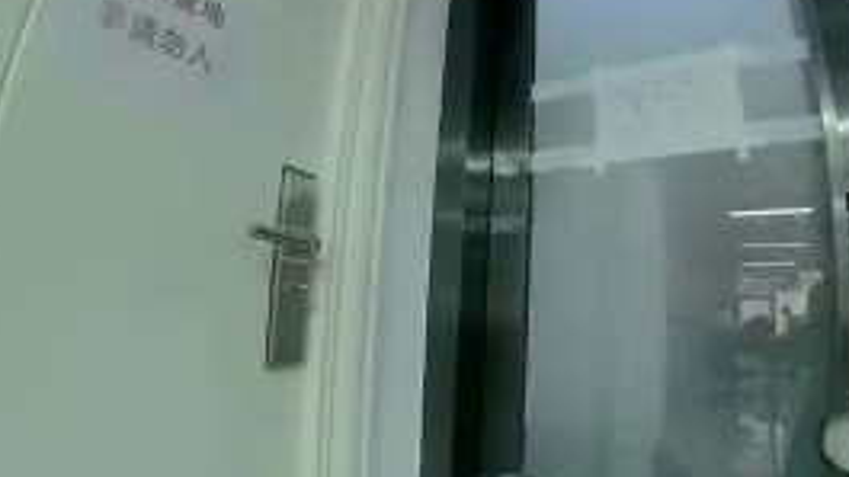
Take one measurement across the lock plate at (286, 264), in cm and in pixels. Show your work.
Real span ≈ 33.0 cm
Edges: (281, 171), (291, 366)
Span in the image = √((291 − 281)² + (366 − 171)²) = 195 px
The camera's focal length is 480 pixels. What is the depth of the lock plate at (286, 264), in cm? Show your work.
Depth = focal length × real span ÷ span in the image = 480 × 33.0 ÷ 195 = 81.2 cm
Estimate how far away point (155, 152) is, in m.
0.575
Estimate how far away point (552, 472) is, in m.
1.013
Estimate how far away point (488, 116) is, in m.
1.184
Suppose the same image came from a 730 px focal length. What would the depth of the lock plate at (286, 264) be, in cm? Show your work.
Depth = focal length × real span ÷ span in the image = 730 × 33.0 ÷ 195 = 123.5 cm
